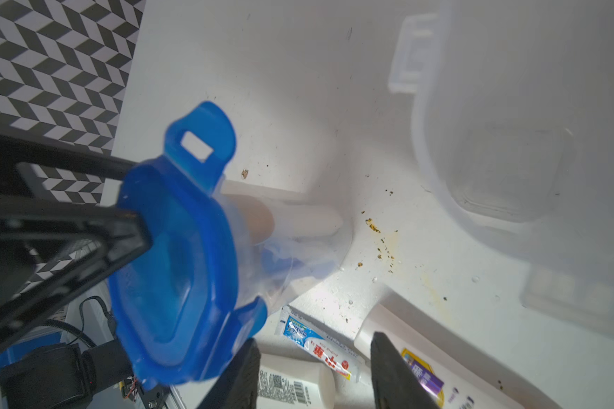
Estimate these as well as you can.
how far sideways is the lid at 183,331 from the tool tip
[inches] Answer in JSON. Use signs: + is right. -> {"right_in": -1.8}
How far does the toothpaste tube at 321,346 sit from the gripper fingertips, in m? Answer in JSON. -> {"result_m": 0.128}
